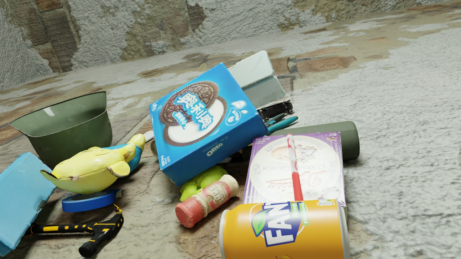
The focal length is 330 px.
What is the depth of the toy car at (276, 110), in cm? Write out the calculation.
Edges: (259, 114), (292, 104)
True size: about 9.1 cm
Size in the image = sqrt((292 - 259)^2 + (114 - 104)^2) = 34 px
Depth = focal length * true size / size in the image = 330 * 9.1 / 34 = 88.3 cm
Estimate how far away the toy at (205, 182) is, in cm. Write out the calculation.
Edges: (179, 198), (226, 170)
True size: about 9.7 cm
Size in the image = sqrt((226 - 179)^2 + (198 - 170)^2) = 55 px
Depth = focal length * true size / size in the image = 330 * 9.7 / 55 = 58.2 cm
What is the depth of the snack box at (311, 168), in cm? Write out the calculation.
Edges: (245, 182), (344, 182)
True size: about 15.3 cm
Size in the image = 344 - 245 = 99 px
Depth = focal length * true size / size in the image = 330 * 15.3 / 99 = 51.0 cm
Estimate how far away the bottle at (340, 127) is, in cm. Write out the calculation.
Edges: (242, 149), (359, 149)
True size: about 21.8 cm
Size in the image = 359 - 242 = 117 px
Depth = focal length * true size / size in the image = 330 * 21.8 / 117 = 61.5 cm
